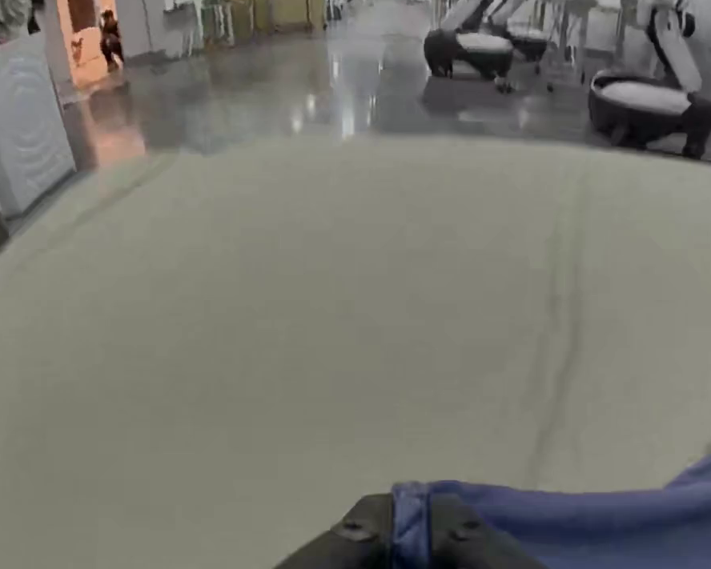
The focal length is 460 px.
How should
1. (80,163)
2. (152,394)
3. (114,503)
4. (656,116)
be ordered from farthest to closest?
1. (80,163)
2. (656,116)
3. (152,394)
4. (114,503)

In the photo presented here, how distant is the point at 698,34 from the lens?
103.33 inches

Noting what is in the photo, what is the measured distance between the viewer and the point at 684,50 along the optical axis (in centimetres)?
180.3

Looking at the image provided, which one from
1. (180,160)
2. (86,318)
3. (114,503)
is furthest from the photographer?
(180,160)

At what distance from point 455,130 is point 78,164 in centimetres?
238.6

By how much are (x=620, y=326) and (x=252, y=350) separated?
1.222ft

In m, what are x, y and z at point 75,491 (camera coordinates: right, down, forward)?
(-0.240, 0.169, 0.313)

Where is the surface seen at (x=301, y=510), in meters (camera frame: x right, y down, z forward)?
(-0.041, 0.160, 0.297)

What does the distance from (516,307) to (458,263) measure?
98mm

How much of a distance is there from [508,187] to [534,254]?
20.0 centimetres

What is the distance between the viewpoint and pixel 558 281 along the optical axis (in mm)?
482

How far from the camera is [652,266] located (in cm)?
49.1

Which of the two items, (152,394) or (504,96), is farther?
(504,96)

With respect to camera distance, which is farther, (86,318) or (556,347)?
(86,318)

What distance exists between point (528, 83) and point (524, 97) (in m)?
0.476

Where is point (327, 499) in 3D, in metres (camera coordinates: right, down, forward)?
(-0.022, 0.153, 0.302)

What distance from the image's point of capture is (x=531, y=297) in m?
0.462

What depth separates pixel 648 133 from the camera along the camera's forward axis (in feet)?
6.547

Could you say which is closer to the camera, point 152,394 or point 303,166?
point 152,394

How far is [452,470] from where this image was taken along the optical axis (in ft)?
1.018

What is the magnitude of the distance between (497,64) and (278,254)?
3.333m

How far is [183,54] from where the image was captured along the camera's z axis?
5914 mm

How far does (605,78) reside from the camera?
2164 mm
